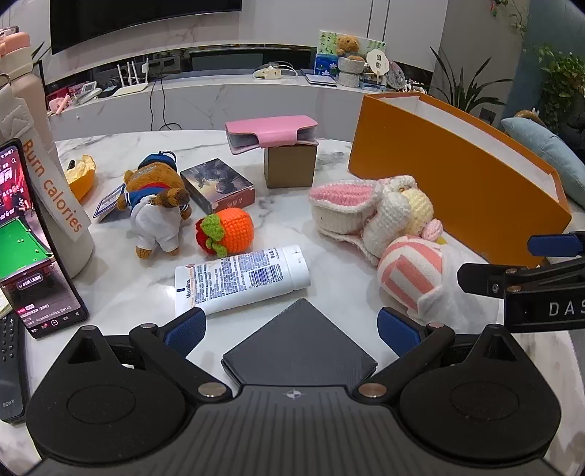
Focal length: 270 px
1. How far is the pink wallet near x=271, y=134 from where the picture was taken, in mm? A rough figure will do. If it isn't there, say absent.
270 mm.
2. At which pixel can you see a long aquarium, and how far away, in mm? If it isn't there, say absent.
absent
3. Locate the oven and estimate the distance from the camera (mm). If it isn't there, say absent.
absent
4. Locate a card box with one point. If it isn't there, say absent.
x=218, y=185
